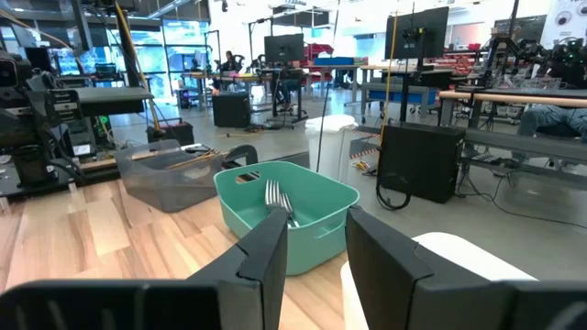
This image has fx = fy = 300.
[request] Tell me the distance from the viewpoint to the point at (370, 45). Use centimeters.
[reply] 468.2 cm.
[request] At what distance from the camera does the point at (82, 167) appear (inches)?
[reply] 26.9 in.
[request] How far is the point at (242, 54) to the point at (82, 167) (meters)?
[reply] 4.846 m.
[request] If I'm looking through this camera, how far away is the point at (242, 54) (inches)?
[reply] 201.2 in.
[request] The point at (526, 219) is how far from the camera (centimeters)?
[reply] 200.8 cm.
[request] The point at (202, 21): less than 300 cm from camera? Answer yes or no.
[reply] No.
